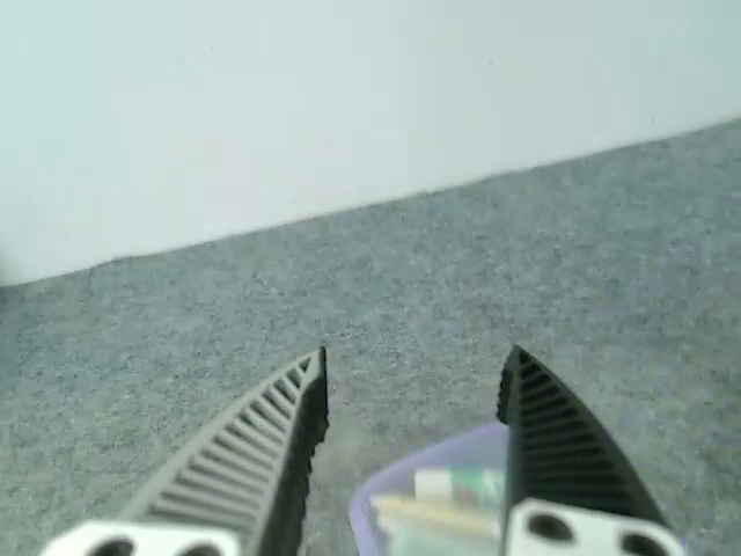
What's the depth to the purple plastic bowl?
It's 342 mm away.
